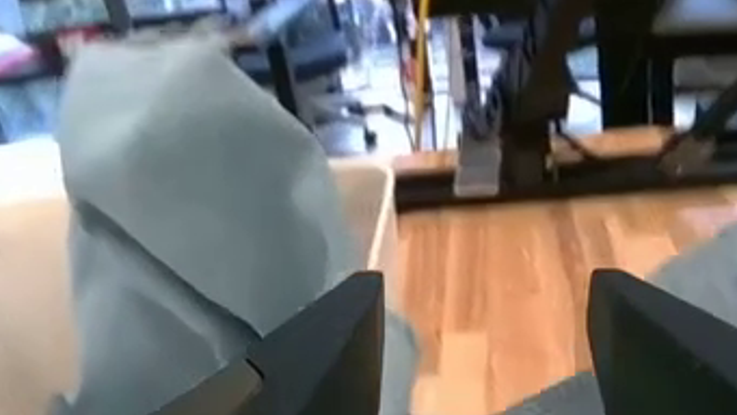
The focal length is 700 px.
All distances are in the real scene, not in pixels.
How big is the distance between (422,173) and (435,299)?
0.805 feet

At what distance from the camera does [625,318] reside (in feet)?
0.287

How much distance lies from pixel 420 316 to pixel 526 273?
0.371 ft

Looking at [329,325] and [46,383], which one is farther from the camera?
[46,383]

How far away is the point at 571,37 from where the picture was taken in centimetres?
64.3

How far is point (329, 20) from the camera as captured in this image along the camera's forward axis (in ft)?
10.162

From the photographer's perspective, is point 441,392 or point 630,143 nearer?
point 441,392

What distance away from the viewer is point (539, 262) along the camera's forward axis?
0.676 m

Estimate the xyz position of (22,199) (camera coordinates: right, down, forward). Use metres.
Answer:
(-0.213, -0.005, 0.443)

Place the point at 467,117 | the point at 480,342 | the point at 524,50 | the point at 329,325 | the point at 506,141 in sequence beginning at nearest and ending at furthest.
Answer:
the point at 329,325 → the point at 480,342 → the point at 524,50 → the point at 506,141 → the point at 467,117

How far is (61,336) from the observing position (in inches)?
18.83

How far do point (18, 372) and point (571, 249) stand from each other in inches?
19.08

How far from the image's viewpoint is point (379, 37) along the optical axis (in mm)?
3462

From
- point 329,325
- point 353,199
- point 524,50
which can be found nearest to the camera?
point 329,325

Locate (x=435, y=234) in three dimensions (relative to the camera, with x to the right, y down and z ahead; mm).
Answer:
(74, 29, 764)

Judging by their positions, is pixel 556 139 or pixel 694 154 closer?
pixel 694 154

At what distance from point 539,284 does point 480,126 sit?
1.035ft

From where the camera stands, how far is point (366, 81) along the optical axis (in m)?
3.381

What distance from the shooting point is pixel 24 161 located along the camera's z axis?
344.2 cm

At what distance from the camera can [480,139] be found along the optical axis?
2.941 ft

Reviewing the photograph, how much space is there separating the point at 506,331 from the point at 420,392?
9.7cm

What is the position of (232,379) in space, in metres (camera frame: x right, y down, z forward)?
(-0.014, 0.017, 0.071)

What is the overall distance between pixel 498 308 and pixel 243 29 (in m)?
1.668
